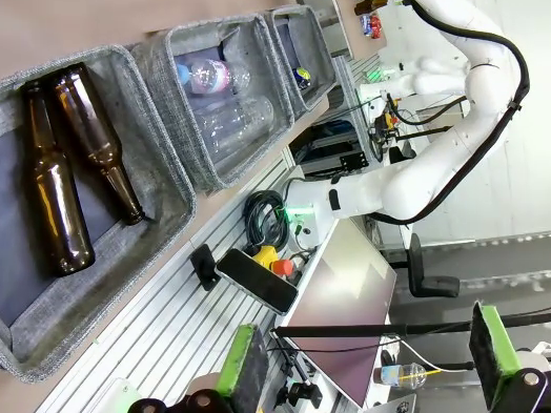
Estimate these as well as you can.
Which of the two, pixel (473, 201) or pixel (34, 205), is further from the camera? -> pixel (473, 201)
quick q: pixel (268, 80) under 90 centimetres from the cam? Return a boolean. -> true
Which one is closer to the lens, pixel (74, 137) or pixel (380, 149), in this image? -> pixel (74, 137)
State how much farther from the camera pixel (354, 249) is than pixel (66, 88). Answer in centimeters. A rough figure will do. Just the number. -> 96
